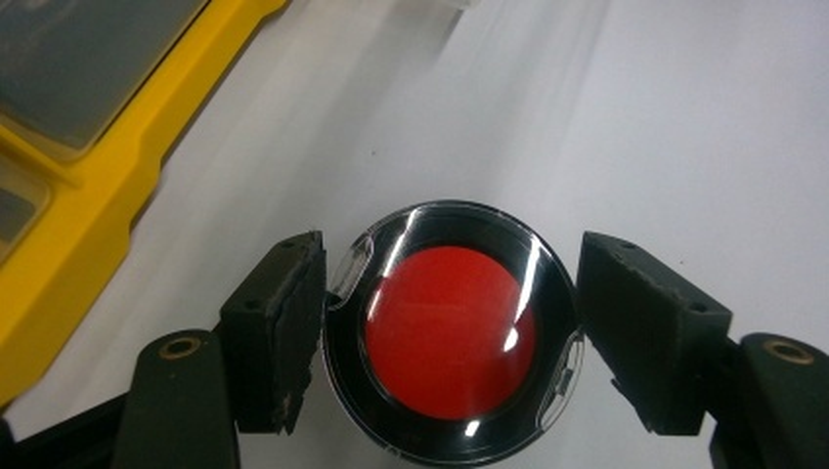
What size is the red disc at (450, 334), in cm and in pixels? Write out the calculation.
Actual size ~ 3.4 cm
Edge pixels: (450, 247), (450, 419)
Size in the image = 419 - 247 = 172 px
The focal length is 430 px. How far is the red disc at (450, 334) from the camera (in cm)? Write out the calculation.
Depth = focal length * actual size / size in the image = 430 * 3.4 / 172 = 8.5 cm
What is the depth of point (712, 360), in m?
0.066
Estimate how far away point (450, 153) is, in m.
0.177
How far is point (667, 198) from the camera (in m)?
0.175
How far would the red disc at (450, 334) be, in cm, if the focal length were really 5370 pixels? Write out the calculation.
Depth = focal length * actual size / size in the image = 5370 * 3.4 / 172 = 106.2 cm
